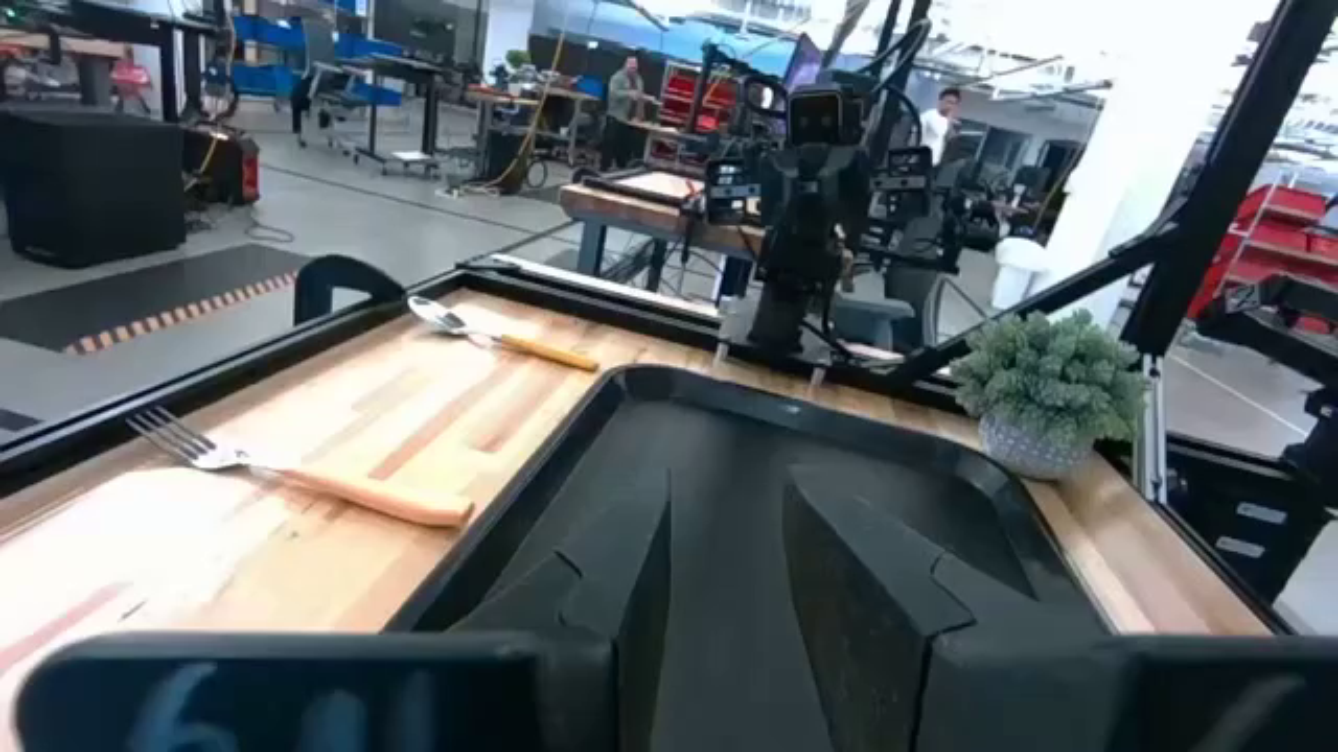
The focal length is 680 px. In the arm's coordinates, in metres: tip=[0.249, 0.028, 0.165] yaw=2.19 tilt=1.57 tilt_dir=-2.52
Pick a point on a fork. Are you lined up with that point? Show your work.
Fork: pixel (421, 508)
Spot straight below the gripper: below the picture
Offset right in the picture: about -0.122 m
Offset up in the picture: about 0.234 m
Picture right, in the arm's axes = (cos(yaw), sin(yaw)) = (cos(2.19), sin(2.19)) = (-0.580, 0.814)
Picture up, in the arm's axes = (-sin(yaw), cos(yaw)) = (-0.814, -0.580)
Move = offset right * picture right + offset up * picture up = -0.122 * (-0.580, 0.814) + 0.234 * (-0.814, -0.580) = (-0.120, -0.235) m
Target = tip + move = (0.249, 0.028) + (-0.120, -0.235) = (0.129, -0.207) m
Length of the move = sqrt((-0.120)^2 + (-0.235)^2) = 0.264 m
Lined up (within 0.02 m)? 0.264 >= 0.02, so no
